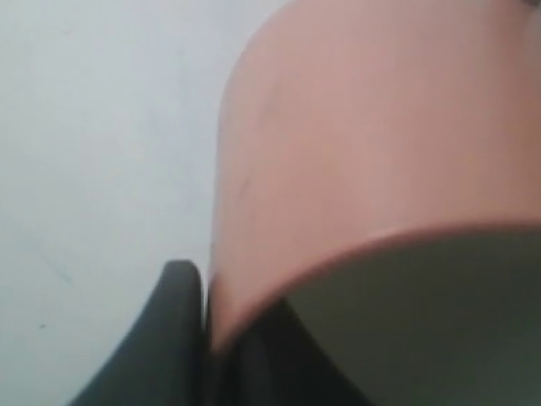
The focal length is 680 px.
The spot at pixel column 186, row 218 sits 7.7 inches from the camera.
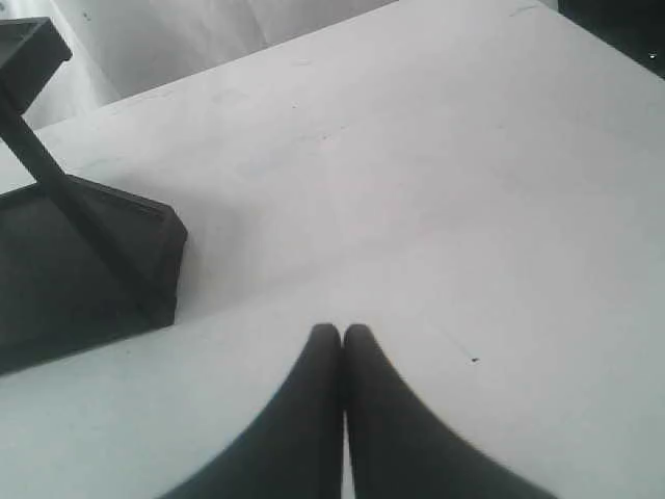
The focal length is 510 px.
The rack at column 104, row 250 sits 12.0 inches from the camera.
